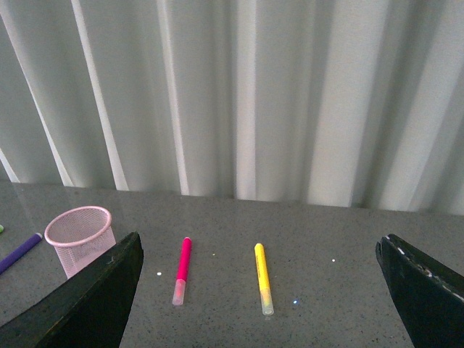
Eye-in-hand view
**Question:** how far ahead along the gripper direction is the pink pen
Measure in cm. A rough figure will do.
**Answer:** 21

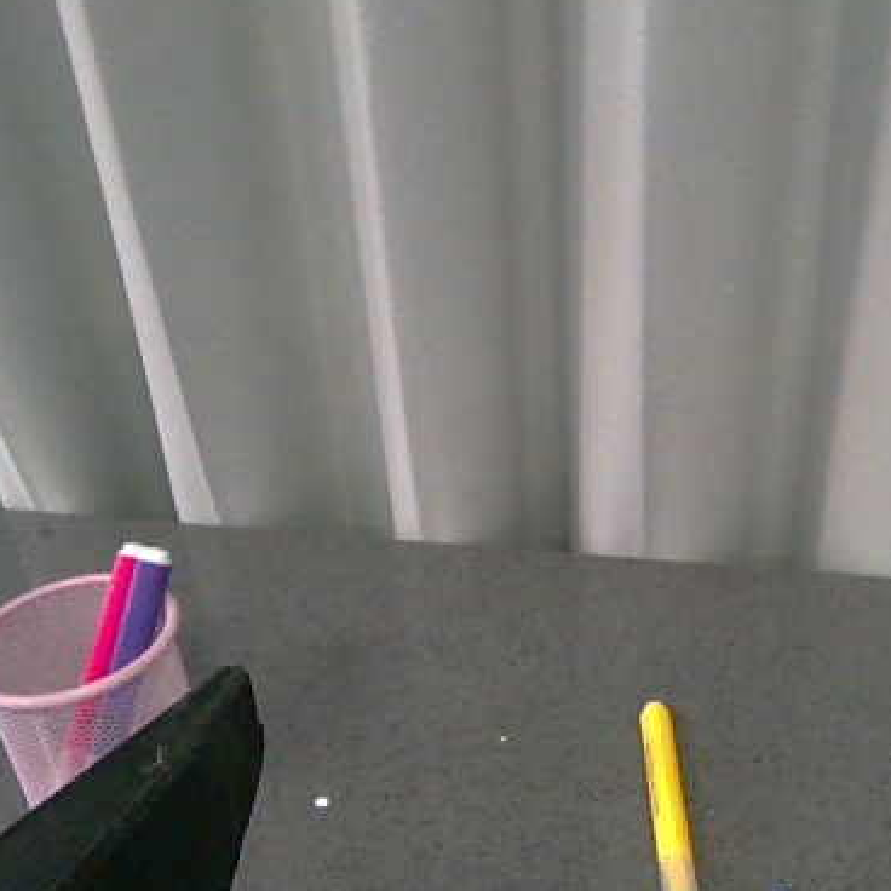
**Question:** how far ahead along the gripper direction is the yellow marker
Measure in cm. A rough figure will do.
**Answer:** 23

